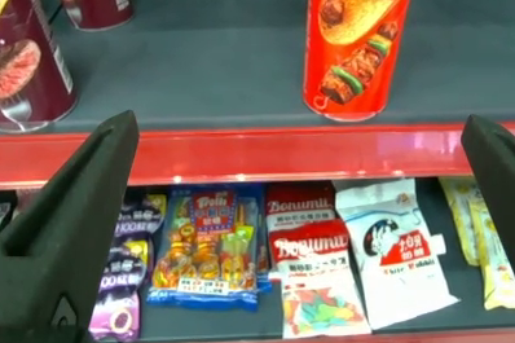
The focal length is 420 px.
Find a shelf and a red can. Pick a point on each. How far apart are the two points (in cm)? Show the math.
Shelf: pixel (207, 70), depth ≈ 35.5 cm
Red can: pixel (366, 12), depth ≈ 24.8 cm
Difference across the image ≈ 11.0 cm
Depth difference = 35.5 - 24.8 = 10.7 cm
Total distance = √(difference across the image² + depth difference²) = √(11.0² + 10.7²) = 15.3 cm
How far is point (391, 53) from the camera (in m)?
0.277
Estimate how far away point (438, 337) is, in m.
0.602
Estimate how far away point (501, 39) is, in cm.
39.3
